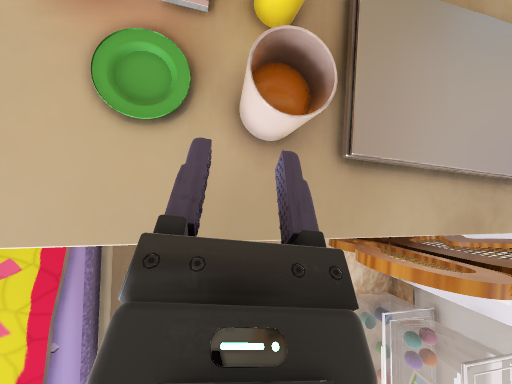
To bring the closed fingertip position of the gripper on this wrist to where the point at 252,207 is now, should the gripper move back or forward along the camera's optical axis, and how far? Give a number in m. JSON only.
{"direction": "forward", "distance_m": 0.134}

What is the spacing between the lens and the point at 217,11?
0.264 m

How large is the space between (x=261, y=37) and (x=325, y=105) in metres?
0.080

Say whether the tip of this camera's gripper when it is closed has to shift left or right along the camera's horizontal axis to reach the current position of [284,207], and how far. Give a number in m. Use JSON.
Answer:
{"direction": "right", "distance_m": 0.020}

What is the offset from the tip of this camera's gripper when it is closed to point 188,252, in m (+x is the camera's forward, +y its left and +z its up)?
(-0.063, 0.014, -0.040)

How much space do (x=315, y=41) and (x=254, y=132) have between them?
4.16 inches

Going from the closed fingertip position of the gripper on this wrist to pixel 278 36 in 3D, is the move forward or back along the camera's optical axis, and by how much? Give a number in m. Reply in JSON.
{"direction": "forward", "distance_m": 0.068}

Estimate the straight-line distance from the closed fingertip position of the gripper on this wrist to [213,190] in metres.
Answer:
0.134

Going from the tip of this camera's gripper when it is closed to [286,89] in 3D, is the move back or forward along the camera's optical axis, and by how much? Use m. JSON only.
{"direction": "forward", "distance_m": 0.106}

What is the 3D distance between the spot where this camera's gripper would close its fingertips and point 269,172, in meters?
0.142

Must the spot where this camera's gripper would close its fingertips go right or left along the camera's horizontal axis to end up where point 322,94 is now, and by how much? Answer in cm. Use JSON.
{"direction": "right", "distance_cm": 7.3}

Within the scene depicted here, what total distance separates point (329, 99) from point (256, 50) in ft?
0.258

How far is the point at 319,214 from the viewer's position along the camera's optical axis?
0.280 metres

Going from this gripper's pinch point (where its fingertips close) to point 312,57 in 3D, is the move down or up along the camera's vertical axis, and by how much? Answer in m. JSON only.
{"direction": "up", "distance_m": 0.111}

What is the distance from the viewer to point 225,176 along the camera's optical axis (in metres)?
0.257

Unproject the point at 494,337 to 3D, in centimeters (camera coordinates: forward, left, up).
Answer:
(80.0, -89.0, -54.3)

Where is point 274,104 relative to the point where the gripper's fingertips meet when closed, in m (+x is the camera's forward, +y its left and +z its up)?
(0.103, -0.026, 0.072)

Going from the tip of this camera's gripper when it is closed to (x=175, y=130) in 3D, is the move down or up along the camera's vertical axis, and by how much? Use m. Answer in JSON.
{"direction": "up", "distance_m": 0.049}

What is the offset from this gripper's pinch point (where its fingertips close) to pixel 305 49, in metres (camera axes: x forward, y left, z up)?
(0.081, -0.054, 0.117)

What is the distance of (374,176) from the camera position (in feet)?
0.982
